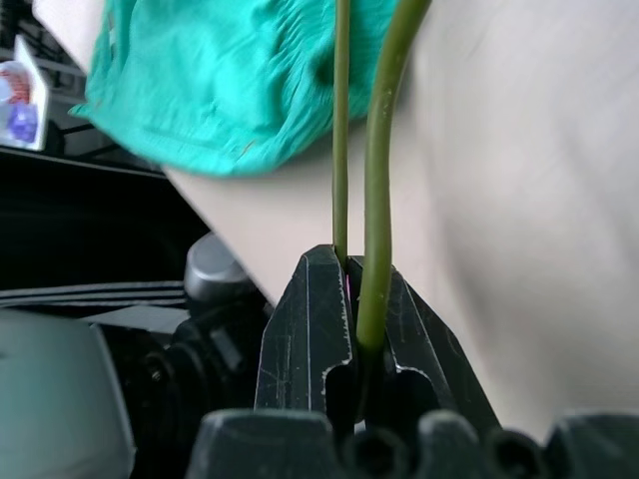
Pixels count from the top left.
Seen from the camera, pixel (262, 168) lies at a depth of 16.5 centimeters.
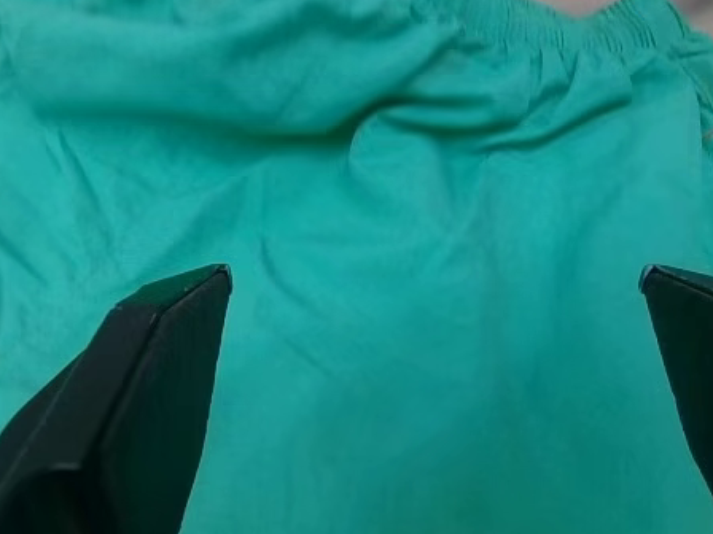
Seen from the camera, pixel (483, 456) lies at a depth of 15.5 centimeters.
